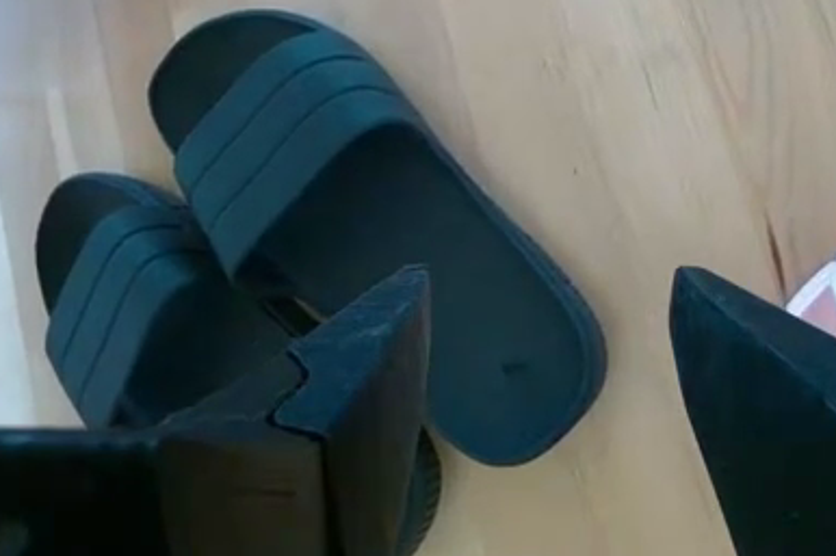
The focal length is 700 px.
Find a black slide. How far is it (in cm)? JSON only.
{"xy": [328, 191], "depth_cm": 26.1}
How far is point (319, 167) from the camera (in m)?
0.255
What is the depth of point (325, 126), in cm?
25.9
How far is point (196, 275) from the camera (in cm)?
28.5
